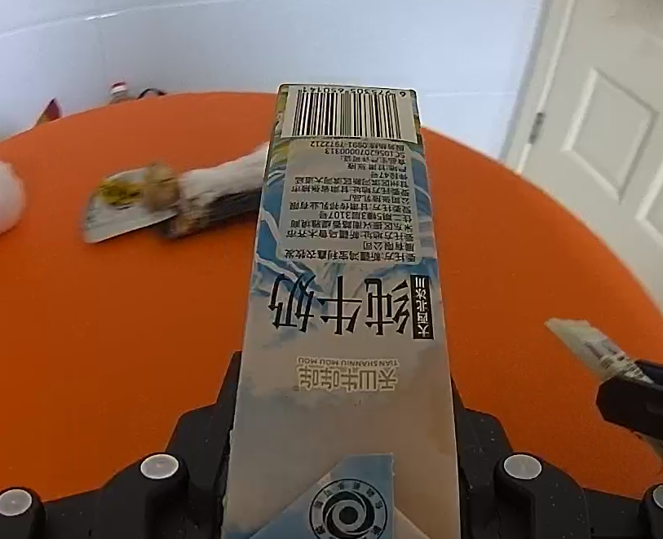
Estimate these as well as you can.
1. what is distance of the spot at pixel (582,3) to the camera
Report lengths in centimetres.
Around 112.1 cm.
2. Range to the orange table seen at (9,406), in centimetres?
Around 22.0 cm.
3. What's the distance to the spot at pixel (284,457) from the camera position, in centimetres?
Around 7.8 cm.
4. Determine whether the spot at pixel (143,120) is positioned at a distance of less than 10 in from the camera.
Nope.
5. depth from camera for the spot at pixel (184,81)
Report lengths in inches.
Around 44.8 in.
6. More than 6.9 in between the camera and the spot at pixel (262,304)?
Nope.
